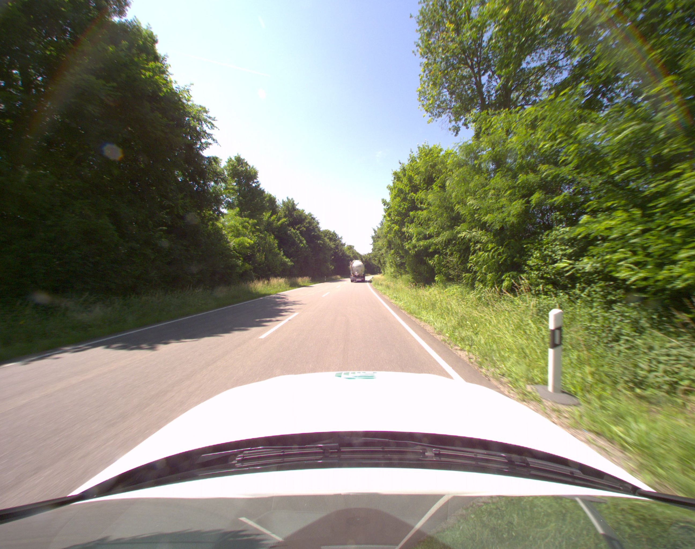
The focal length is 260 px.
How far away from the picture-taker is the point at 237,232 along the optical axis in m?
26.5

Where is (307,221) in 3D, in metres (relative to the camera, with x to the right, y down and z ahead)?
(-8.60, -9.79, 49.75)

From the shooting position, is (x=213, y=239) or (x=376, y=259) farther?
(x=376, y=259)

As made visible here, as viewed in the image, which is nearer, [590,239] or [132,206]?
[590,239]

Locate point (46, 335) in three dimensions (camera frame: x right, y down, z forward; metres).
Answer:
(-7.63, 1.54, 6.48)

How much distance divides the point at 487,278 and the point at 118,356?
11.1m

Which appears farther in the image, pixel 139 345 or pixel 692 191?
pixel 139 345

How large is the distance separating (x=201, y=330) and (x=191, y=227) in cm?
1114

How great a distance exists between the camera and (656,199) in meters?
4.55

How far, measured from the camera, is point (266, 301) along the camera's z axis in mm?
14661

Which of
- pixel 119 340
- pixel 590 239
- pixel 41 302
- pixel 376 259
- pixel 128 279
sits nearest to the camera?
pixel 119 340

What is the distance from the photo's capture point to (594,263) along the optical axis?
6329 millimetres

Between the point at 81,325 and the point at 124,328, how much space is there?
3.35 ft

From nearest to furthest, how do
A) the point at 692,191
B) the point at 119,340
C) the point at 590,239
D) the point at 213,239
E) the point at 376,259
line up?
1. the point at 692,191
2. the point at 119,340
3. the point at 590,239
4. the point at 213,239
5. the point at 376,259

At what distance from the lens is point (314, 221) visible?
188 ft

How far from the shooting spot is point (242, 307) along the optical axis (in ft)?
40.5

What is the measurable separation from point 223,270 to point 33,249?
1176 cm

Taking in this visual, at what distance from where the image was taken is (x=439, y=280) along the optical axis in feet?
57.3

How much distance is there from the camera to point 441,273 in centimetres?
1722

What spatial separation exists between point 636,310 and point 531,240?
3.75 metres

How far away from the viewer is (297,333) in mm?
6729

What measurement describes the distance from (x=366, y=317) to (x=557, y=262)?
19.4 feet

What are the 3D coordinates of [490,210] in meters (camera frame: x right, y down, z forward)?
(5.00, -2.23, 9.41)
